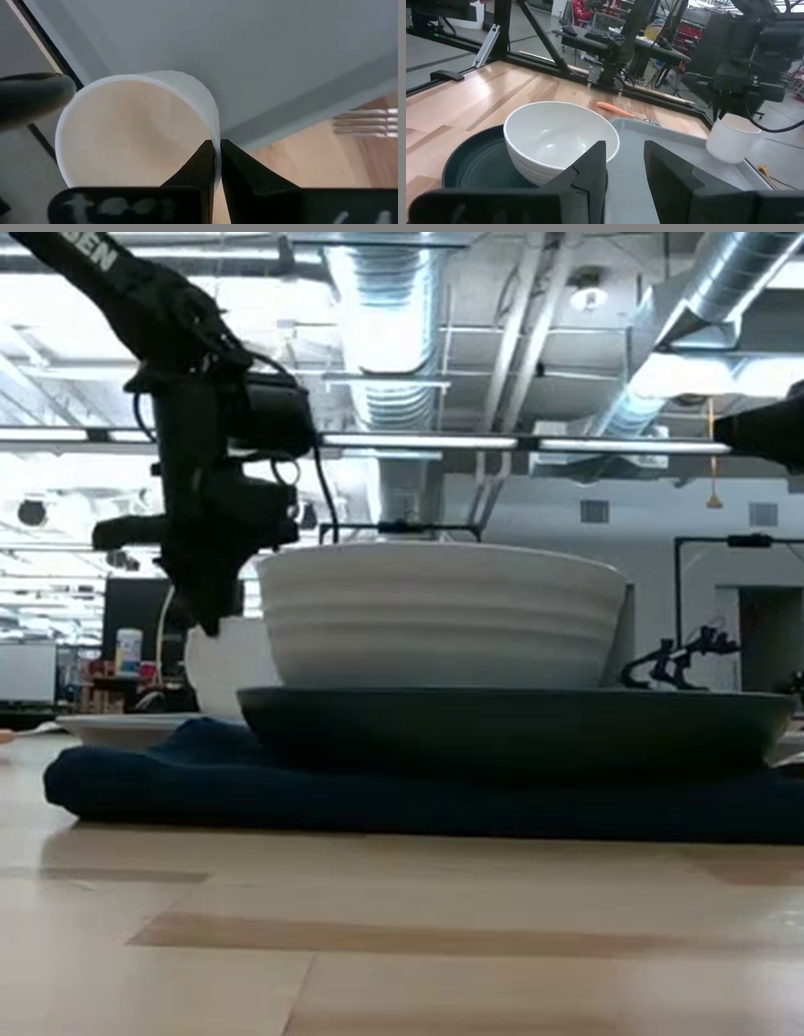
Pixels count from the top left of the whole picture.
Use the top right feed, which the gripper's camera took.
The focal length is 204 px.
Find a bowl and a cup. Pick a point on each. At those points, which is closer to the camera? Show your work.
Bowl: pixel (562, 142), depth: about 32.4 cm
Cup: pixel (732, 138), depth: about 42.2 cm
Depths: 32.4 < 42.2
Closer to the camera: bowl
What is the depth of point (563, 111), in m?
0.33
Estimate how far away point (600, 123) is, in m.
0.32
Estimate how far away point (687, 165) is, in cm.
7.5
